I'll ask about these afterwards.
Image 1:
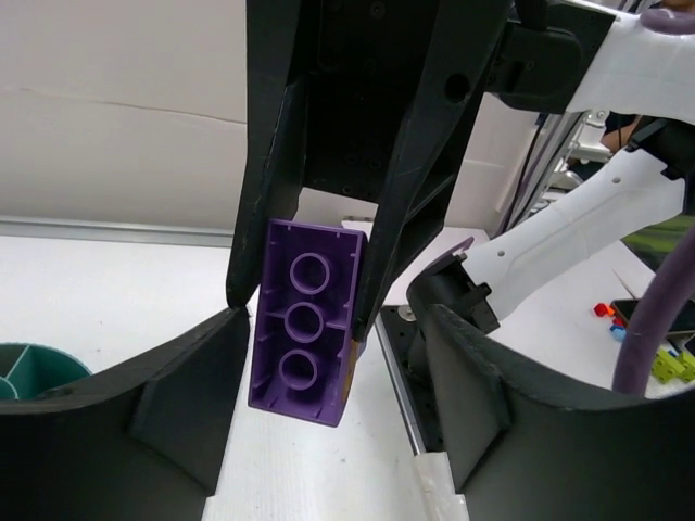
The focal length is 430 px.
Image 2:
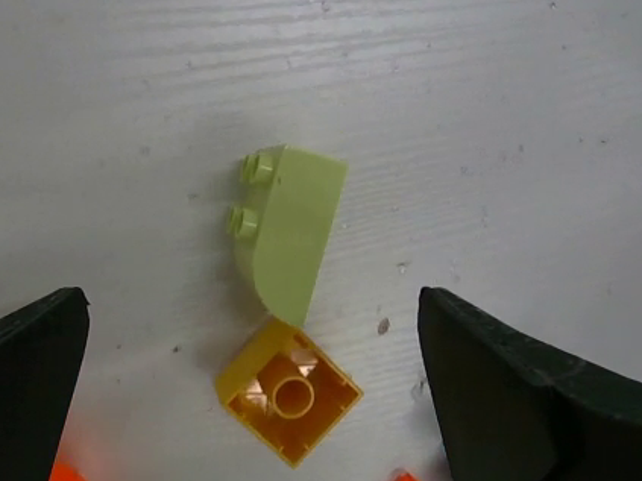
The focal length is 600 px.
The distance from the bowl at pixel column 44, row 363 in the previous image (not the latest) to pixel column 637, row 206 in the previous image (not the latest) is 50.3 cm.
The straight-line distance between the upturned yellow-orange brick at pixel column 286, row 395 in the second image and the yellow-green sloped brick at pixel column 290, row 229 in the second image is 5.4 cm.
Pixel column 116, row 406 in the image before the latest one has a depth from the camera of 6.8 cm.
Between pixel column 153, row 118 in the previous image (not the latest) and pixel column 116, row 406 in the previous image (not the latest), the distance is 55.9 cm.
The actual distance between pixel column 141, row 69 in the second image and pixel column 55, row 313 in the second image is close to 8.1 cm.
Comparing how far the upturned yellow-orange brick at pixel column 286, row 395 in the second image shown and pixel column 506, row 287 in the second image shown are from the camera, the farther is pixel column 506, row 287 in the second image shown.
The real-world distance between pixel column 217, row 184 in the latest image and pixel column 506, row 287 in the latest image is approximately 11.0 cm.
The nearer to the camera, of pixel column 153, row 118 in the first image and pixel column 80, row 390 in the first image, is pixel column 80, row 390 in the first image.
